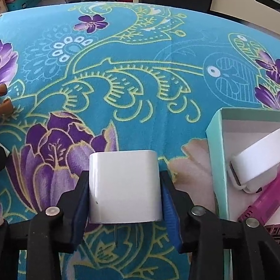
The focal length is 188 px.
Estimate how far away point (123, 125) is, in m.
0.147
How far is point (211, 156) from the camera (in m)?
0.127
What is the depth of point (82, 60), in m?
0.181
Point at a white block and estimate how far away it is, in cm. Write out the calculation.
Location: (124, 187)
Edges: (89, 188), (160, 185)
Apparent size = sqrt((160 - 89)^2 + (188 - 185)^2) = 71 px
Real size: about 4.0 cm
Distance from the camera = focal length * real size / apparent size = 188 * 4.0 / 71 = 10.6 cm
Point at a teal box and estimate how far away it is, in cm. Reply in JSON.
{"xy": [216, 138], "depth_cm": 11.7}
